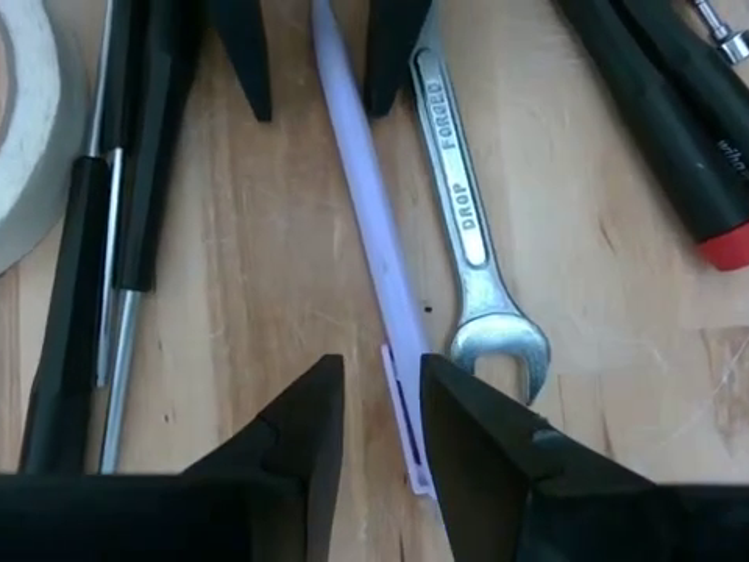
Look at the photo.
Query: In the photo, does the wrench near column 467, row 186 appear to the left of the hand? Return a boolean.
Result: False
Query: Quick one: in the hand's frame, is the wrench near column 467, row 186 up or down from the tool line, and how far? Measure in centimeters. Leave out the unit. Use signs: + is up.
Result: 3.3
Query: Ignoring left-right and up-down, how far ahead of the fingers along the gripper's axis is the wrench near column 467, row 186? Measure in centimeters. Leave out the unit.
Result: 3.8
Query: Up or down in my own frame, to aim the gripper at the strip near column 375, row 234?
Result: up
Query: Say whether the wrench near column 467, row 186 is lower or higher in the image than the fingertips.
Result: Higher
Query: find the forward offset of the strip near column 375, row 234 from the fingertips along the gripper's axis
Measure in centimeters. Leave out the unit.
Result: 3.1
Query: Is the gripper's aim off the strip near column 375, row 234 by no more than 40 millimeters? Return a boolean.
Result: True
